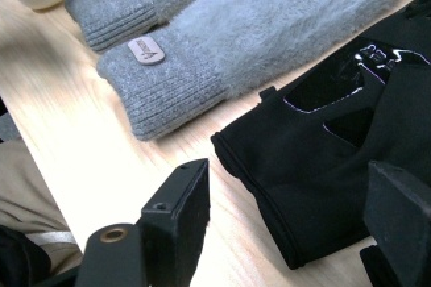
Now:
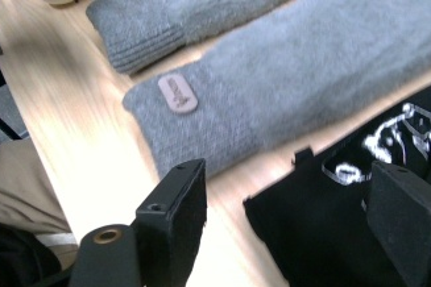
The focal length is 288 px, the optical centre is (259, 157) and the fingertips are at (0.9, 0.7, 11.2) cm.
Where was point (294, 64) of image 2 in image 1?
[253, 13]
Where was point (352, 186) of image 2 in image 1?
[314, 113]
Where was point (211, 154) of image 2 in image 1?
[179, 98]
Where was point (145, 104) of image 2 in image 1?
[115, 61]
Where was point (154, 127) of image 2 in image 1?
[123, 76]
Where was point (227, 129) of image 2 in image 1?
[192, 75]
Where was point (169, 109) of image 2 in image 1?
[137, 62]
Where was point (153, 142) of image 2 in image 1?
[122, 89]
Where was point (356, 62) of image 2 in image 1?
[310, 7]
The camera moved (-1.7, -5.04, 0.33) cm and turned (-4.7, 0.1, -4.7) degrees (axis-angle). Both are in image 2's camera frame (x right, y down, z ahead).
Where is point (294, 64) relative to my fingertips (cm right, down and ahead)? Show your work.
Same point in image 1: (253, 13)
Lens distortion: small
Corrected for the turn = (253, 13) rotated by (4.7, -0.1, 4.7) degrees = (266, -18)
Shift in y = -18 − 64 = -82 px
Pixels from centre = -18 − 157 = -175 px
Depth = (focal length × move down − pixels from centre × move ahead) / shift = (288 × (-5.04) − (-175) × 0.33) / (-82) = (-1451.52 − (-57.75)) / (-82) = -1393.77 / (-82) = 17.0 cm
Right of the camera = (x − centre x) × depth / focal length = (294 − 259) × 17.0 / 288 = 2.1 cm
Down from the camera = (y − centre y) × depth / focal length = (64 − 157) × 17.0 / 288 = -5.5 cm
From the fingertips = (right, down, depth) − fingertips = (2.1, -5.5, 17.0) − (0.9, 0.7, 11.2) = (1.2, -6.2, 5.8) cm
Between the fingers? no
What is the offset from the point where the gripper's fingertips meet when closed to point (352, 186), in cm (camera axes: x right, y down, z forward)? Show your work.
Same point in image 1: (314, 113)
Lens distortion: small
Corrected for the turn = (314, 113) rotated by (4.7, -0.1, 4.7) degrees = (319, 93)
Shift in y = 93 − 186 = -93 px
Pixels from centre = 93 − 157 = -64 px
Depth = (focal length × move down − pixels from centre × move ahead) / shift = (288 × (-5.04) − (-64) × 0.33) / (-93) = (-1451.52 − (-21.12)) / (-93) = -1430.4 / (-93) = 15.4 cm
Right of the camera = (x − centre x) × depth / focal length = (352 − 259) × 15.4 / 288 = 5.0 cm
Down from the camera = (y − centre y) × depth / focal length = (186 − 157) × 15.4 / 288 = 1.6 cm
From the fingertips = (right, down, depth) − fingertips = (5.0, 1.6, 15.4) − (0.9, 0.7, 11.2) = (4.1, 0.9, 4.2) cm
Between the fingers? no
